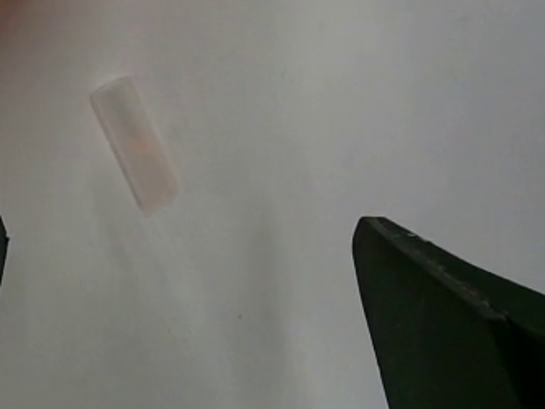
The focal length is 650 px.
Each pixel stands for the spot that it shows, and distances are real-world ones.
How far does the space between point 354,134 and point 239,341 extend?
0.081 m

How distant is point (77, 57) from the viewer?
0.596 feet

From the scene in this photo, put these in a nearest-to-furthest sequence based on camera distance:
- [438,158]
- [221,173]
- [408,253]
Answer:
[408,253] < [221,173] < [438,158]

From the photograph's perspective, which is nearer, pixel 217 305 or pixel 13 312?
pixel 13 312

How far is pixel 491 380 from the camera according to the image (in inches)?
3.58

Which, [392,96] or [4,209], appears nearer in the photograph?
[4,209]

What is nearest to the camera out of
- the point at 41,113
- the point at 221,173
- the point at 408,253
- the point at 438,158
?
the point at 408,253

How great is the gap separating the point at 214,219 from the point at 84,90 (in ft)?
0.195

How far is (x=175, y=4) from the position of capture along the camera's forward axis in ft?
0.611

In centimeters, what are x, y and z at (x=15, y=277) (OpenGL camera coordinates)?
(-8.0, -2.3, -19.6)

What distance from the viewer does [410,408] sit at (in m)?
0.121

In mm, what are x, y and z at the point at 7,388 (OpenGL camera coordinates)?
(-87, -61, -206)

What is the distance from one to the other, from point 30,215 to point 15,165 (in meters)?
0.017

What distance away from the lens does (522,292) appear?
0.340 ft

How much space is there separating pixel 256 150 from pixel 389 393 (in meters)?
0.096

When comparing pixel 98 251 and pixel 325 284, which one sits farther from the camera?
pixel 325 284

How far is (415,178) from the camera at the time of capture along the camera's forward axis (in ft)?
0.757

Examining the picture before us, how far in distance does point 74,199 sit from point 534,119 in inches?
6.35

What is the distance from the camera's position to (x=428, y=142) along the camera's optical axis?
228mm

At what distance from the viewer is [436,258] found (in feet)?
0.390

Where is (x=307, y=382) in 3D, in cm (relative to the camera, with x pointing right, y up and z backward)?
(1.2, -6.3, -24.2)

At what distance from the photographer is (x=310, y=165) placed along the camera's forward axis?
21.6 cm

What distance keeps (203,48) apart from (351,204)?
0.075 metres
